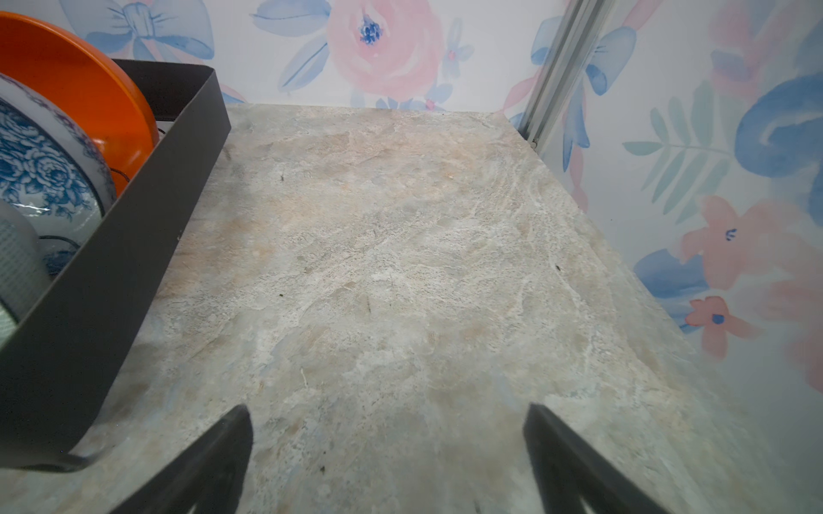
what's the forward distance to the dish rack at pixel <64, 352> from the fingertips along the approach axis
2.6 cm.

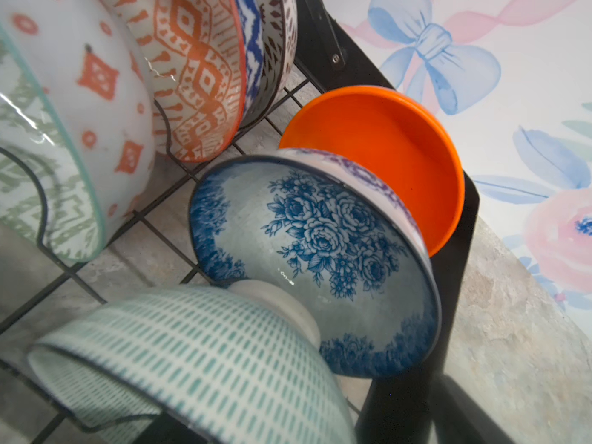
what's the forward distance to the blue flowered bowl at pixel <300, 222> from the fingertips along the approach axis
9.1 cm.

